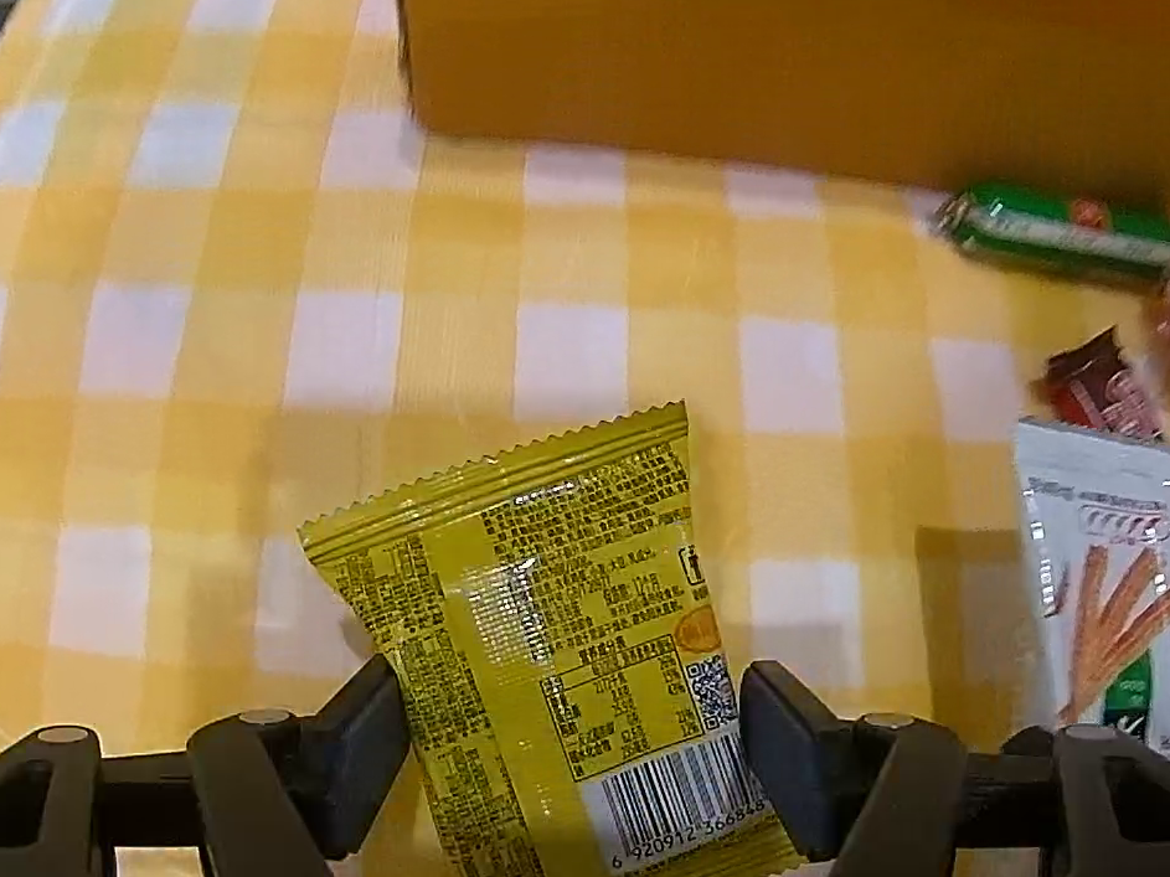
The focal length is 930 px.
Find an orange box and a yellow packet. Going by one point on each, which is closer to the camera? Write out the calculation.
Orange box: at (831, 5), depth ≈ 19.0 cm
Yellow packet: at (571, 663), depth ≈ 14.7 cm
Comparison: 14.7 < 19.0
Closer: yellow packet
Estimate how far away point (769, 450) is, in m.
0.227
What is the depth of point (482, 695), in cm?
14.5
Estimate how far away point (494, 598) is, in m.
0.149
